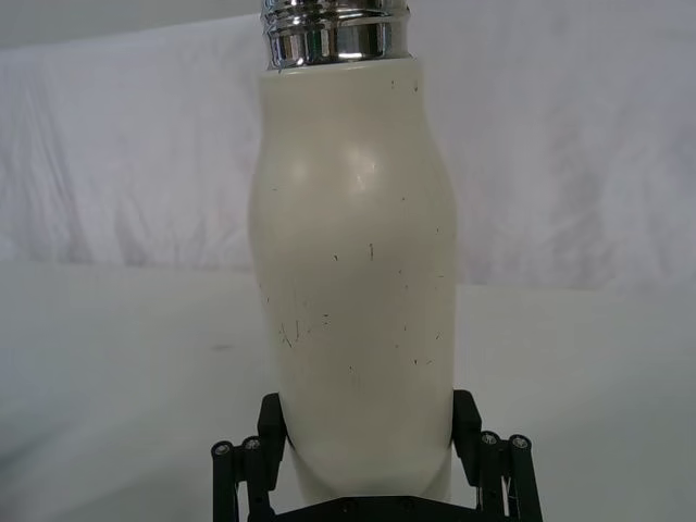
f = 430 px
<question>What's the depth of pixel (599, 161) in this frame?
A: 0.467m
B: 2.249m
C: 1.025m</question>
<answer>A</answer>
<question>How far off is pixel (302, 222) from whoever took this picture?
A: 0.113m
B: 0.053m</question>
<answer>A</answer>
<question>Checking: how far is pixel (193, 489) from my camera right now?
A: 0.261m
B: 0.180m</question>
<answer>A</answer>
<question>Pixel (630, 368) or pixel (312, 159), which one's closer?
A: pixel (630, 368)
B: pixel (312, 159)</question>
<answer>B</answer>
